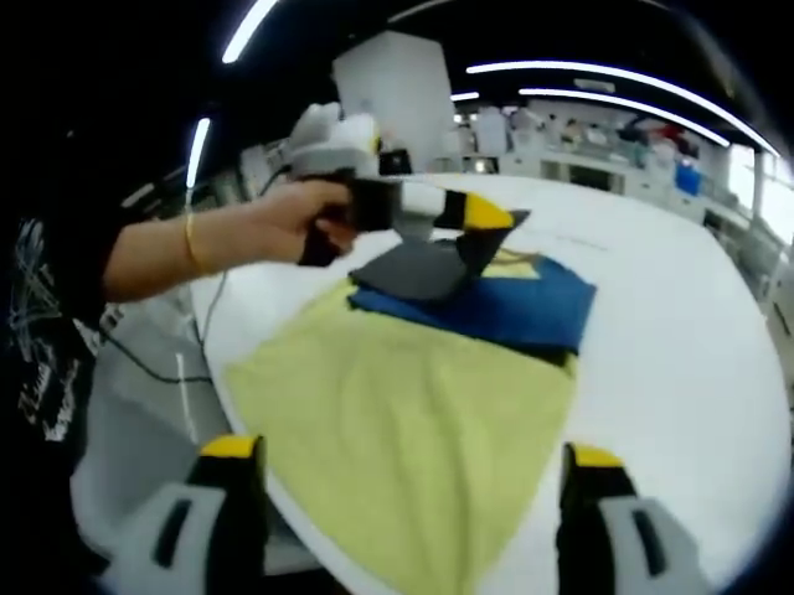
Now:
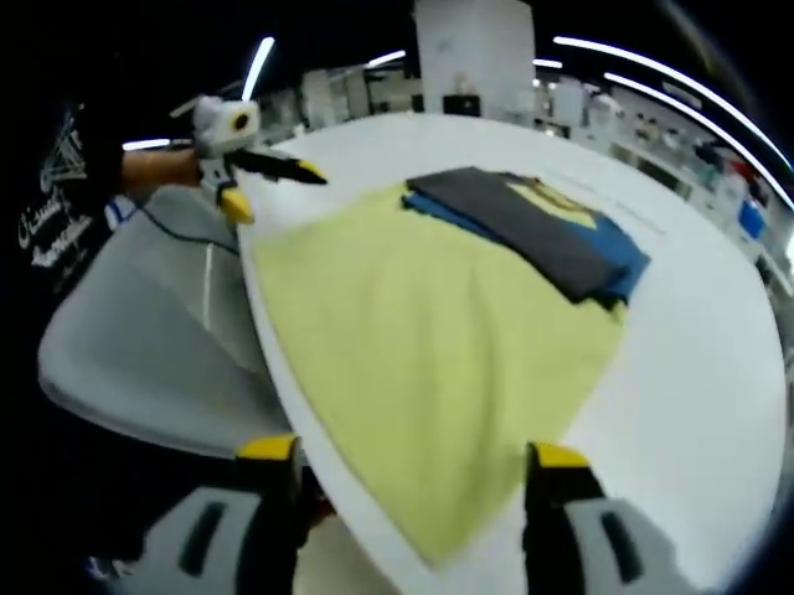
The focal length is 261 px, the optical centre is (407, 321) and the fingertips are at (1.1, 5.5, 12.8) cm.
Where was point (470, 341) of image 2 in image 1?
[435, 436]
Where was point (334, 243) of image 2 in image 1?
[294, 359]
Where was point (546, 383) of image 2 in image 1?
[509, 457]
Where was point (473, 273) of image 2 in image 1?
[426, 365]
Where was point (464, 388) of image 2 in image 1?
[436, 481]
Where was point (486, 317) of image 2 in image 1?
[446, 410]
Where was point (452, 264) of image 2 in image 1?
[405, 362]
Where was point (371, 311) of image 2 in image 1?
[341, 427]
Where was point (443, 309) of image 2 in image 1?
[405, 412]
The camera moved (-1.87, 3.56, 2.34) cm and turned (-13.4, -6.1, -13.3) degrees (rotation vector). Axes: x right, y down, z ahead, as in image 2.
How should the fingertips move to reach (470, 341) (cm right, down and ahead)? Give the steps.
Match in image 1: (435, 436)
Lens distortion: too large to triangulate
Depth ≈ 17.6 cm
Right of the camera ≈ 4.4 cm
Down from the camera ≈ 1.4 cm
Offset = (right, down, depth) - fingertips = (4.4, 1.4, 17.6) - (1.1, 5.5, 12.8) = (3.3, -4.1, 4.8) cm
Between the fingers? no
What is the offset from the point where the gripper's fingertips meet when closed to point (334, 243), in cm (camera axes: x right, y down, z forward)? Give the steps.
Match in image 1: (294, 359)
Lens distortion: too large to triangulate
Depth ≈ 27.7 cm
Right of the camera ≈ -8.2 cm
Down from the camera ≈ -8.8 cm
Offset = (right, down, depth) - fingertips = (-8.2, -8.8, 27.7) - (1.1, 5.5, 12.8) = (-9.3, -14.3, 14.9) cm
Between the fingers? no
